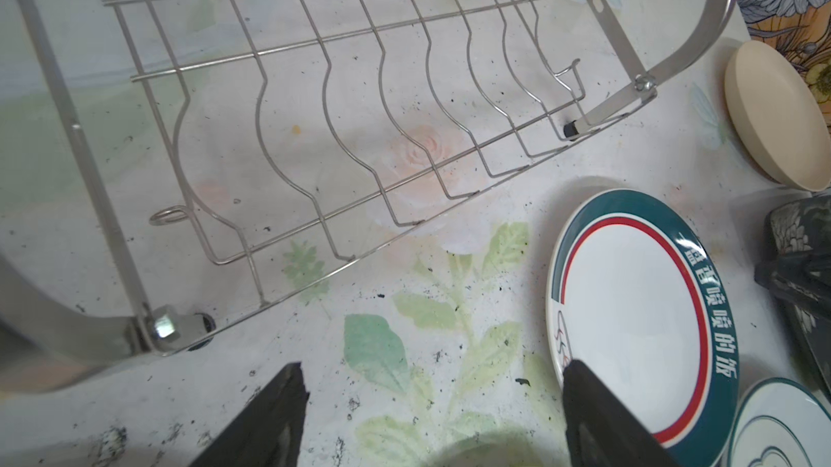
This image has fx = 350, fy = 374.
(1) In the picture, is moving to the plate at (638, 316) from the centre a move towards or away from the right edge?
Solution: towards
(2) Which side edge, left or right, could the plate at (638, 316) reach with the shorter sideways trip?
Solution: right
